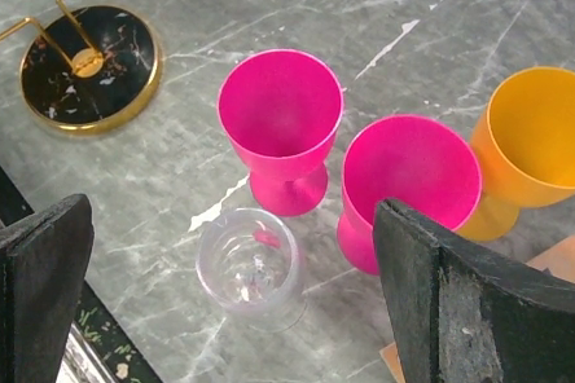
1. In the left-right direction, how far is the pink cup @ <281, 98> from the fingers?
Laterally, the pink cup @ <281, 98> lies away from the gripper tips by 2.5 centimeters to the right.
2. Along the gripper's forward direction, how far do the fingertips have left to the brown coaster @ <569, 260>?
Projected onto the approach axis, the distance from the fingertips to the brown coaster @ <569, 260> comes to 11.4 centimeters.
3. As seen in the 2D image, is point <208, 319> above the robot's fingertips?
No.
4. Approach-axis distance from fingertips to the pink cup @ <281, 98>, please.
Only counting the approach direction, the pink cup @ <281, 98> is forward of the fingertip plane by 19.5 centimeters.
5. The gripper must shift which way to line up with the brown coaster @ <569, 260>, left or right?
The side of the gripper that the brown coaster @ <569, 260> is on is the right.
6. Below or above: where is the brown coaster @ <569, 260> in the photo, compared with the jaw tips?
The brown coaster @ <569, 260> appears below the jaw tips in the photo.
